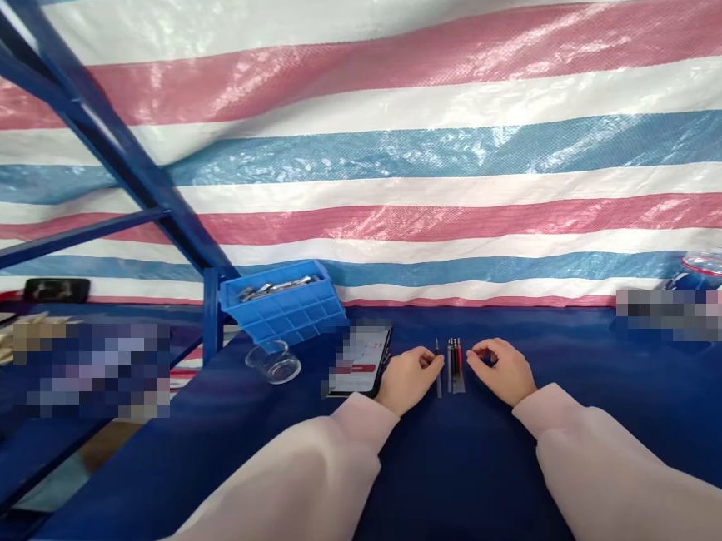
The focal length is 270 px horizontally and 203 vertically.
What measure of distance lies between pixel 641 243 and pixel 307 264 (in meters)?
0.579

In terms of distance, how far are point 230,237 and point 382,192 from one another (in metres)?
0.283

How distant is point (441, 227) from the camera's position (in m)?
0.380

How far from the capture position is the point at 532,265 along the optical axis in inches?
16.48

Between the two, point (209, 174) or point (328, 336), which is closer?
point (209, 174)

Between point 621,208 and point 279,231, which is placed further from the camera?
point 279,231

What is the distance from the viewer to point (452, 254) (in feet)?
1.385

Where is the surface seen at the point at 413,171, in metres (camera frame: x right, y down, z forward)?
(0.071, -0.183, 0.358)

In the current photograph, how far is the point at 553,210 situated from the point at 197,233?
1.861 feet

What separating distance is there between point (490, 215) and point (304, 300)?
340 millimetres

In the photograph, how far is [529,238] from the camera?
0.370 m

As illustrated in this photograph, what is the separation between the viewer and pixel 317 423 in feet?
1.054

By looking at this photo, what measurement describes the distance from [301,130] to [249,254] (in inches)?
11.59

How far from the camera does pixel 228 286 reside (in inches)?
19.97

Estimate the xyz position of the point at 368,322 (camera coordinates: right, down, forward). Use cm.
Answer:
(1.8, 13.1, 53.9)

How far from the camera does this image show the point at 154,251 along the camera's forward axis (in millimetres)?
648

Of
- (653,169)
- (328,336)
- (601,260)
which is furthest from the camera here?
(328,336)

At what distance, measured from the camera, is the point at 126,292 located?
833 mm

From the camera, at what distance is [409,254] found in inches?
17.10

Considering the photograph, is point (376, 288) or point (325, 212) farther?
point (376, 288)

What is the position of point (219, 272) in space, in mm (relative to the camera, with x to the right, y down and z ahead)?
(-240, 4, 572)

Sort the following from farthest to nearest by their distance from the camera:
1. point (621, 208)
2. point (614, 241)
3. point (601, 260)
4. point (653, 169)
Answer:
point (601, 260), point (614, 241), point (621, 208), point (653, 169)

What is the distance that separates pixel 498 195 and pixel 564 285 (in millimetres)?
287
